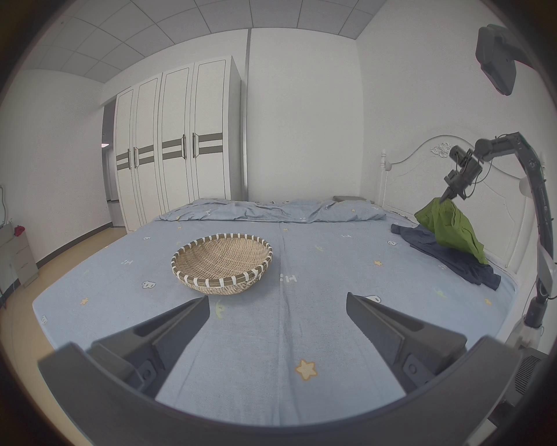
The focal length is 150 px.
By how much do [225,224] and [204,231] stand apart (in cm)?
13.6

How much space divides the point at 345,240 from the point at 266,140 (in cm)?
159.2

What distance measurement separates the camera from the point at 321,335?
244mm

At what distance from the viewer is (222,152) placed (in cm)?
125.6

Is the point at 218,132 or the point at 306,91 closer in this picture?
the point at 218,132

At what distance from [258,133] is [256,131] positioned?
0.095 feet

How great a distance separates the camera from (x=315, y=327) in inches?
10.28

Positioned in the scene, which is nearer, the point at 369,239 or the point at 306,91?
the point at 369,239

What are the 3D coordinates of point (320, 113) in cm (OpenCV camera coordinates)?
(54.0, -139.2, 161.0)

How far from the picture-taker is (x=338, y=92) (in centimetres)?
149.9

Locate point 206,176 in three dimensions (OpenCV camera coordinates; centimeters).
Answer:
(-67.6, -44.4, 132.0)

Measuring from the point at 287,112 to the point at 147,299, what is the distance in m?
2.104

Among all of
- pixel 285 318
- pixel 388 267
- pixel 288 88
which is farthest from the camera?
pixel 288 88

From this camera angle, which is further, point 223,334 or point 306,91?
point 306,91

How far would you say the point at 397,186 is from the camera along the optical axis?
1.120 m

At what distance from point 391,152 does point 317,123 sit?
0.964 meters

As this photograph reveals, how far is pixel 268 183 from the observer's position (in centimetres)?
187.4

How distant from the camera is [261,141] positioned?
1.712m

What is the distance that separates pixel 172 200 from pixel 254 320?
1592 mm

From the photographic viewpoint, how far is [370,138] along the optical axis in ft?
4.950

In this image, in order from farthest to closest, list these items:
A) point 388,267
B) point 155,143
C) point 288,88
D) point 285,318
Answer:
point 288,88 → point 155,143 → point 388,267 → point 285,318

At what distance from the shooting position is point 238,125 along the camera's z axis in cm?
151.2

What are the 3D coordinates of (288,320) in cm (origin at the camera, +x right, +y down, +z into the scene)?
(2.2, 20.2, 27.9)
